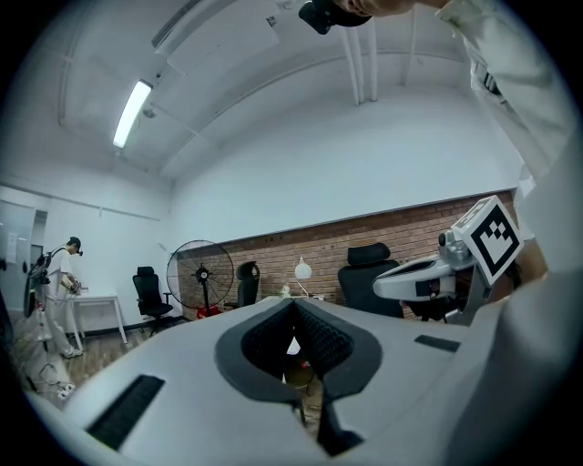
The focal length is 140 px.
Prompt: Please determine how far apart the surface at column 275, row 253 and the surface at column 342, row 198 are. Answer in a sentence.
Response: In the real scene, the surface at column 275, row 253 and the surface at column 342, row 198 are separated by 0.91 m, point to point.

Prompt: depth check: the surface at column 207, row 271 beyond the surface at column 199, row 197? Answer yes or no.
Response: no

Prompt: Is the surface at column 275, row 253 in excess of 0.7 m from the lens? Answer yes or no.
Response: yes

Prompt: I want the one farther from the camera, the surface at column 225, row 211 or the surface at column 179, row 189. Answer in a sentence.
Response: In terms of distance to the camera, between the surface at column 225, row 211 and the surface at column 179, row 189 the larger belongs to the surface at column 179, row 189.

